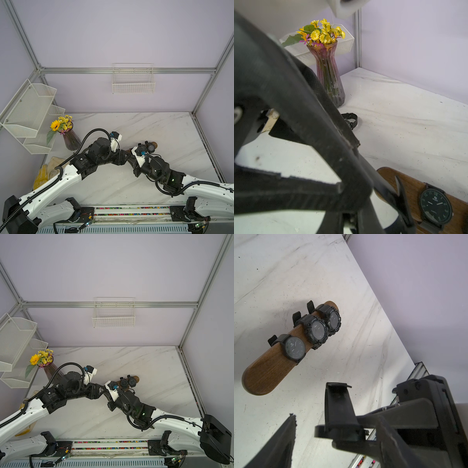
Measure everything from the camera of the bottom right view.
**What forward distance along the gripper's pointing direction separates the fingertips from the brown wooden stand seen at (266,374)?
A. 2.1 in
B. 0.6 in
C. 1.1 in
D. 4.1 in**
D. 4.1 in

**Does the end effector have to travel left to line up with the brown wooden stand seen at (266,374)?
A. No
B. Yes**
B. Yes

